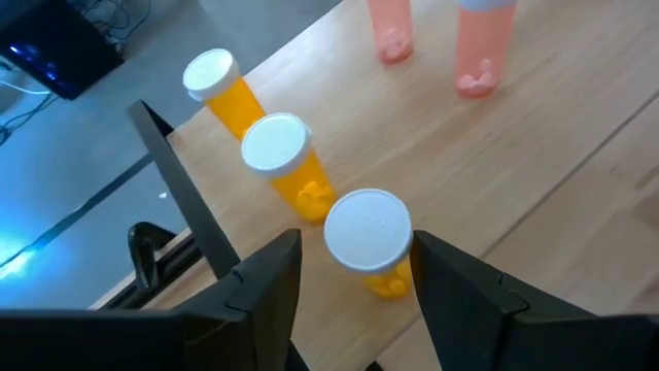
1. After the pink bottle at (477, 61) and the white cap at (211, 73) trade places, the pink bottle at (477, 61) ends up on which side of where it started in the image, left or right?
Left
2. Suppose the frame gets spun around a half turn. Would the white cap at (211, 73) then be to the left or right of the pink bottle at (477, 61)?
Right
